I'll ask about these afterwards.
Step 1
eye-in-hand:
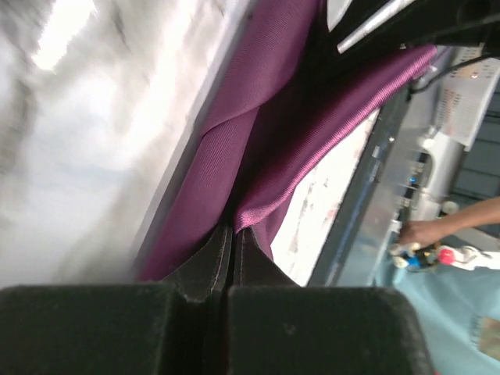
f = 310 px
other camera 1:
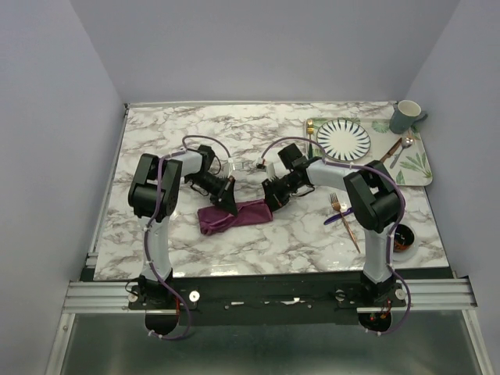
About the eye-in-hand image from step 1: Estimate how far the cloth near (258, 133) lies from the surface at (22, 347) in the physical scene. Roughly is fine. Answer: About 12 centimeters apart.
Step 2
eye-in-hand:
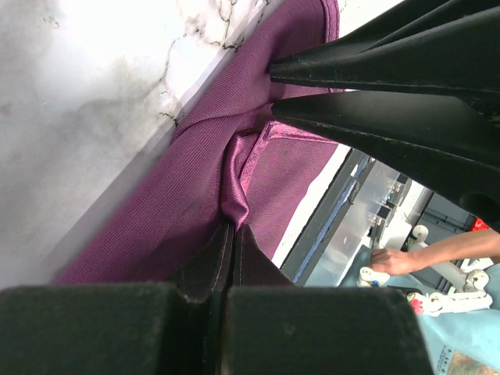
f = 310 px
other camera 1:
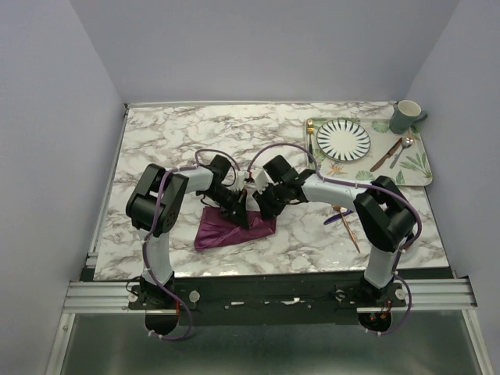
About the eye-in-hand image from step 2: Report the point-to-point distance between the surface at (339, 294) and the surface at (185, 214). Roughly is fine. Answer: roughly 9 centimeters
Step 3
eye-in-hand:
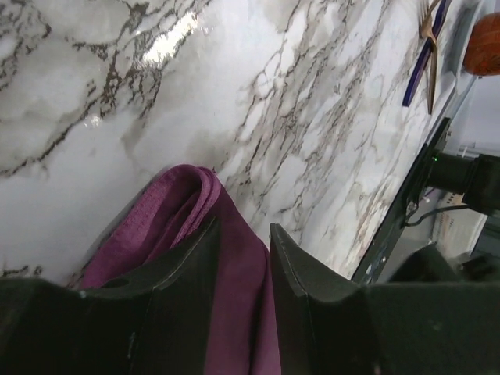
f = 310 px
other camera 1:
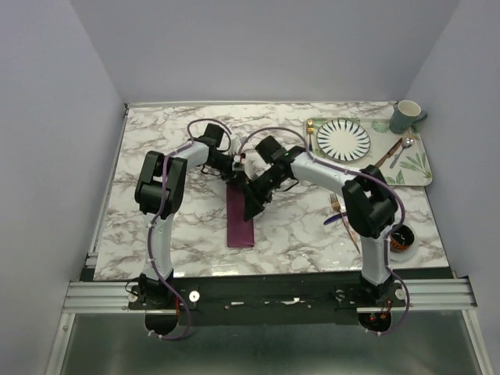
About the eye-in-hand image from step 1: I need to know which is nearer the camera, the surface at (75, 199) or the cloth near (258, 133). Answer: The surface at (75, 199), by the look of it.
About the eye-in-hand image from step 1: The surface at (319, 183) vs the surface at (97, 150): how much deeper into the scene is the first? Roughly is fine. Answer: Roughly 17 centimeters.
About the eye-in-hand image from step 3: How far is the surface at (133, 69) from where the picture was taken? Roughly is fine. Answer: Around 10 centimeters.
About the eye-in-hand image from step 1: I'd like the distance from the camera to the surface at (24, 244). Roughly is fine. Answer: It's 8 centimeters away.
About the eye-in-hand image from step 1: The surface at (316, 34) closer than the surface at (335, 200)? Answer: yep
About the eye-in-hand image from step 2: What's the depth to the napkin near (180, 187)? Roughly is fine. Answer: Depth: 11 centimeters.
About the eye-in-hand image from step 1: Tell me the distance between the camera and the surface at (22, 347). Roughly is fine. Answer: Maybe 3 centimeters.
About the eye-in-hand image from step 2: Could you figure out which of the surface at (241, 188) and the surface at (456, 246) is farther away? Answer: The farther one is the surface at (456, 246).
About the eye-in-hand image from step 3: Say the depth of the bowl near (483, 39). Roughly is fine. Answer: Depth: 40 centimeters.
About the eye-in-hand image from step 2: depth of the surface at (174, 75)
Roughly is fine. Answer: Roughly 9 centimeters from the viewpoint.
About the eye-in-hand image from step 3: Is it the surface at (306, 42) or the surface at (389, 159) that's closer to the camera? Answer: The surface at (306, 42) is closer.
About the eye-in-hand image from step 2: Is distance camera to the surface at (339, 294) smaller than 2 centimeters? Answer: nope
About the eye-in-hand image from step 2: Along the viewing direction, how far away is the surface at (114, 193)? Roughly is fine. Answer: The surface at (114, 193) sits about 9 centimeters away.
